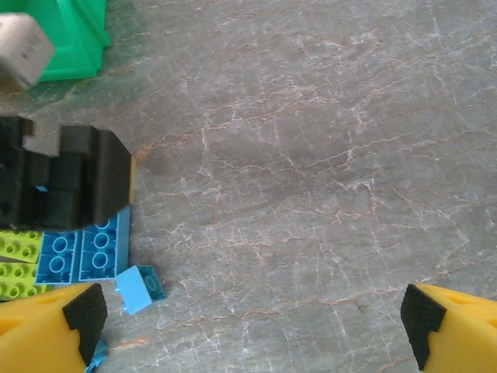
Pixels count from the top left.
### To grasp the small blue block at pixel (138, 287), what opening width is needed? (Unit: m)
0.033

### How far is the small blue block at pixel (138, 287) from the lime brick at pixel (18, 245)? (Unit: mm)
132

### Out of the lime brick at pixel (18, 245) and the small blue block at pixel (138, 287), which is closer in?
small blue block

